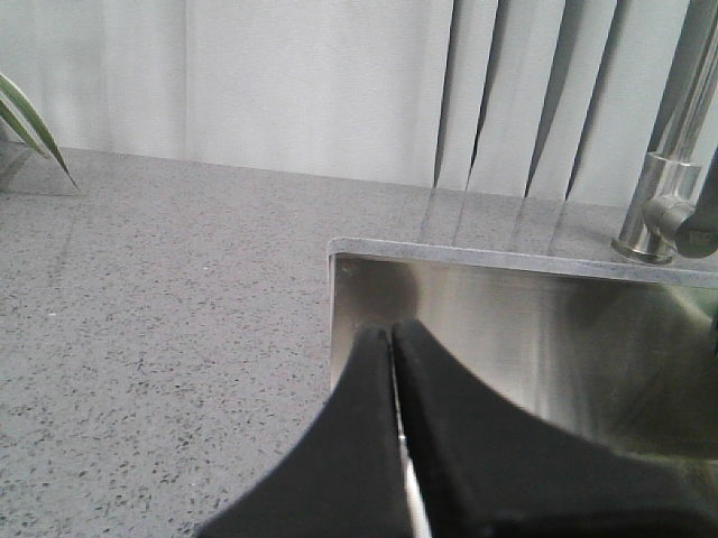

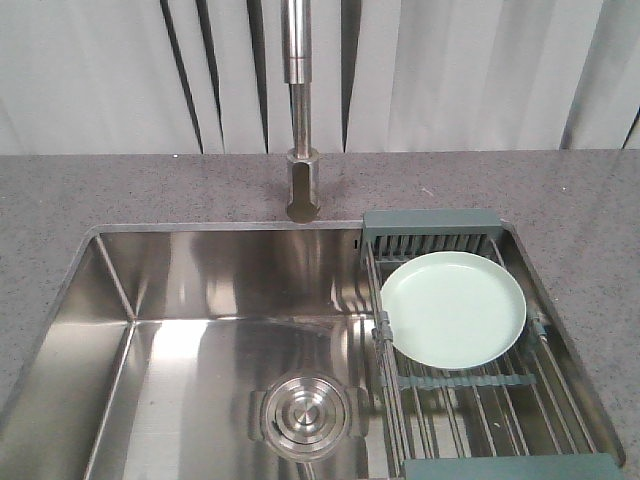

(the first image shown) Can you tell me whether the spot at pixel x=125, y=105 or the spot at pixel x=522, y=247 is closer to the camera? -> the spot at pixel x=522, y=247
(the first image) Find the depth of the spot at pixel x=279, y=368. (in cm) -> 28.1 centimetres
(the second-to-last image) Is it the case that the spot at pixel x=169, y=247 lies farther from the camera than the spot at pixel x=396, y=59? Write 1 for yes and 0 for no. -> 0
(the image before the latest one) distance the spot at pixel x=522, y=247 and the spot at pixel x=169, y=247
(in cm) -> 29.3 centimetres
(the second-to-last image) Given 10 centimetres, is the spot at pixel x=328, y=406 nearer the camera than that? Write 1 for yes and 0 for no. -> 1
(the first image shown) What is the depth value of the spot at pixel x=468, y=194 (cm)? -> 59.6 centimetres
